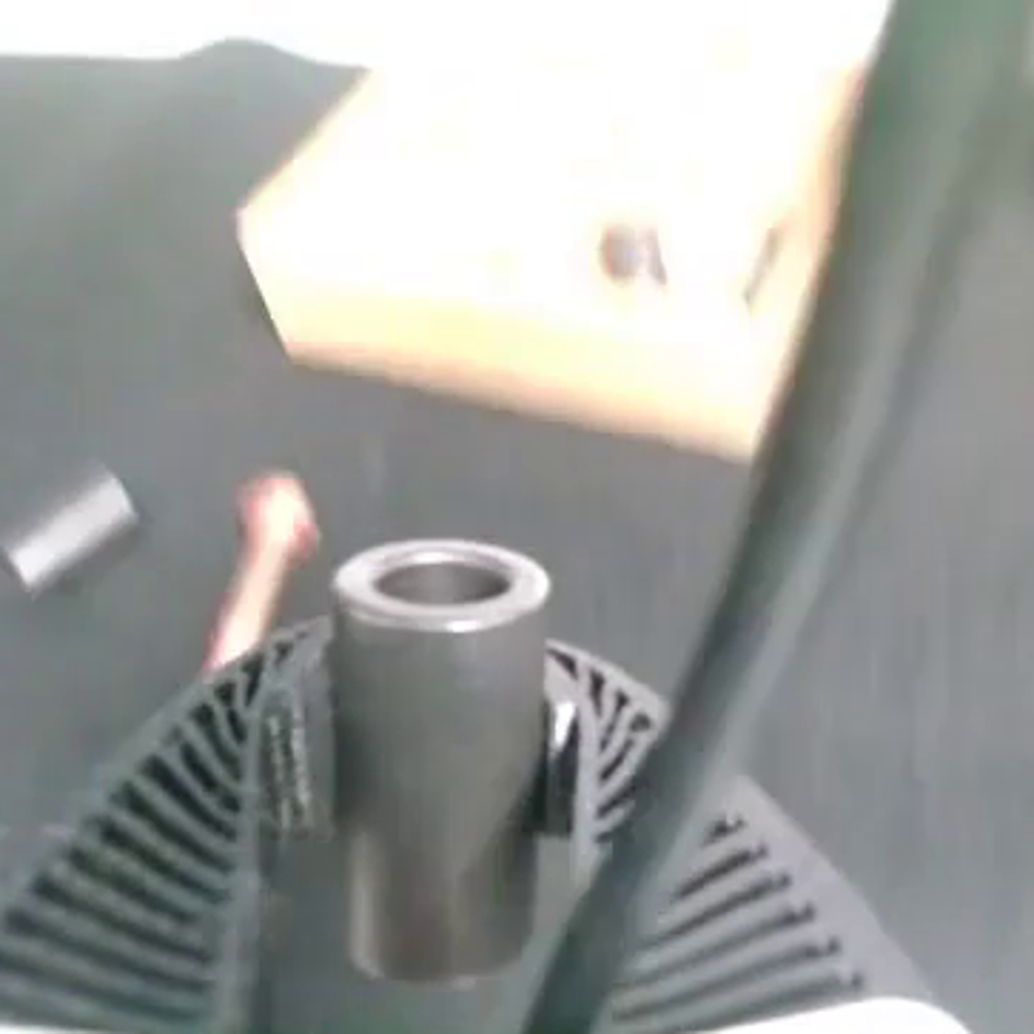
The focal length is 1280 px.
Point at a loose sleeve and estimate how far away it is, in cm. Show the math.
Location: (69, 525)
Opposite edges: (15, 574), (127, 491)
Apparent size = √((127 − 15)² + (574 − 491)²) = 139 px
Actual size ≈ 3.7 cm
Depth = focal length × actual size / apparent size = 1280 × 3.7 / 139 = 34.1 cm
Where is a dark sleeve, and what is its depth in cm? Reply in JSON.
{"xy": [434, 767], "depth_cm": 11.1}
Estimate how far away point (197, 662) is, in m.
0.324
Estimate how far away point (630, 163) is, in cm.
42.3
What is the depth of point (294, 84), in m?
0.494
